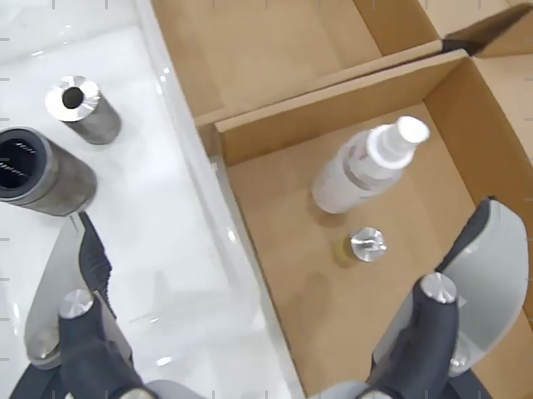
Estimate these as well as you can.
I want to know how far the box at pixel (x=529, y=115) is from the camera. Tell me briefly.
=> Depth: 25.5 cm.
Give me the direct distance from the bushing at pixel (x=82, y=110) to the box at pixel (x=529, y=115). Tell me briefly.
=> Roughly 34.8 cm.
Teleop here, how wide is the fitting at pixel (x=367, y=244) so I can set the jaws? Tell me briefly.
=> Close to 2.8 cm.
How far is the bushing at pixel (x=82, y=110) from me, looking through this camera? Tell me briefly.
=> Looks like 23.9 cm.
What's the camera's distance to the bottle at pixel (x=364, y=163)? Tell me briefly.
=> About 18.4 cm.
